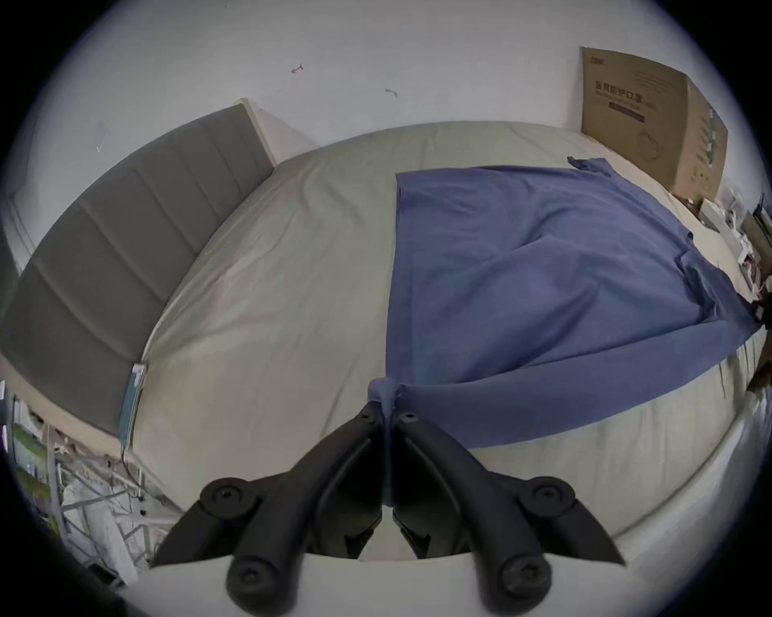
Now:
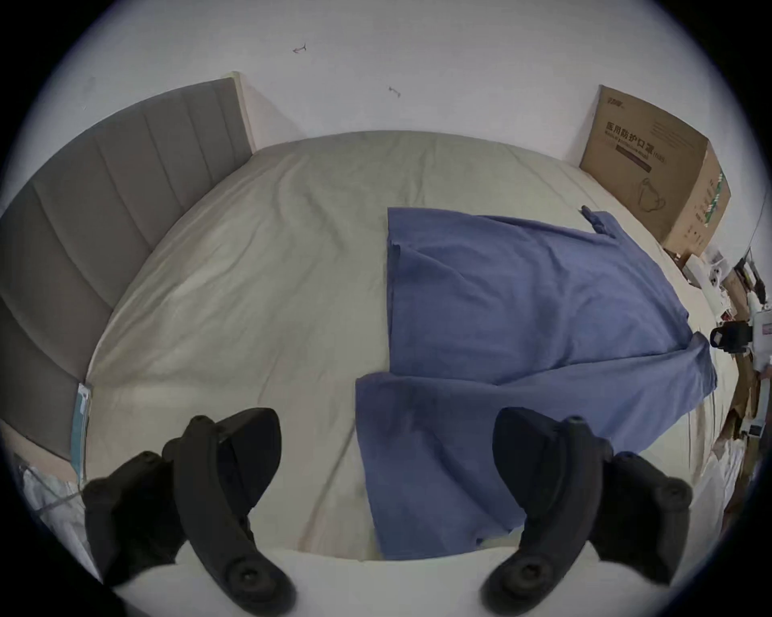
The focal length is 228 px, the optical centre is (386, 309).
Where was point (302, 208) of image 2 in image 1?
[326, 198]
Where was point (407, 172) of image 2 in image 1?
[411, 158]
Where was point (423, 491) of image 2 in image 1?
[431, 375]
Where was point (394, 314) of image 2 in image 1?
[402, 252]
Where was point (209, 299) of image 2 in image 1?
[257, 271]
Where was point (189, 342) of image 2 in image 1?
[241, 302]
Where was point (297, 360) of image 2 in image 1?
[329, 293]
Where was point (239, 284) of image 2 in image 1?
[281, 256]
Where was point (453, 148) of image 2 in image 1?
[452, 132]
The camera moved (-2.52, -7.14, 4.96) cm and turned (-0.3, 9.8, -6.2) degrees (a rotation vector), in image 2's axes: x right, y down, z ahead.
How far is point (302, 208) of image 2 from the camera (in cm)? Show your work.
Match in image 1: (326, 198)
Lens distortion: too large to triangulate
Estimated depth ≈ 33.0 cm
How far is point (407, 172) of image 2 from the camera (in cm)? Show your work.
Match in image 1: (411, 158)
Lens distortion: too large to triangulate
Estimated depth ≈ 41.2 cm
